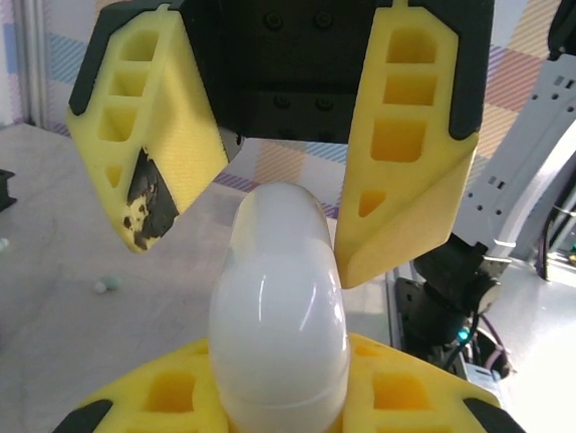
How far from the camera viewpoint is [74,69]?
2.472ft

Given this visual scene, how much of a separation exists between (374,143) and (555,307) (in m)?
0.712

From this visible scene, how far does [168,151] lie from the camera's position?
0.339ft

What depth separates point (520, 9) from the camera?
1.962 ft

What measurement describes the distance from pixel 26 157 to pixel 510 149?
0.693m

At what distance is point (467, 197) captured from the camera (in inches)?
16.23

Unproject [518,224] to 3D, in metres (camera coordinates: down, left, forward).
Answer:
(0.008, -0.229, 0.392)

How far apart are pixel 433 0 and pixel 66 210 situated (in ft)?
1.855

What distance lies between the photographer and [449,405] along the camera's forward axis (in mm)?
59

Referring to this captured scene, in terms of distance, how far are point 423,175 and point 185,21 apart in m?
0.077

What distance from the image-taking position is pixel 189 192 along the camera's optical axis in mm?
117

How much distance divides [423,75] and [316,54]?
5.5cm

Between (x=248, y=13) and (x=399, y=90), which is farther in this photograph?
(x=248, y=13)

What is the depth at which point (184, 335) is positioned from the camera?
0.407 m

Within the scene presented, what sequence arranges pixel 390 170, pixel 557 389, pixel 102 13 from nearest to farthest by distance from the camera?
pixel 390 170 → pixel 102 13 → pixel 557 389

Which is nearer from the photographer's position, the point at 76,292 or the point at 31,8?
the point at 76,292

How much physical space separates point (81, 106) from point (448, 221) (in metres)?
0.094

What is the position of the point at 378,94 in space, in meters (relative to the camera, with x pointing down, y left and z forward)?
(-0.026, -0.019, 0.084)

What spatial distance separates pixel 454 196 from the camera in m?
0.083

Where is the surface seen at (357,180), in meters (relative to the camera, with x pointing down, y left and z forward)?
(-0.007, -0.014, 0.080)

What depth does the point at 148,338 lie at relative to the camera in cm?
39.2

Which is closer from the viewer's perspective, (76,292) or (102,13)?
(102,13)

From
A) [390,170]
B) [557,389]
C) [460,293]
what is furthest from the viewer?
[557,389]
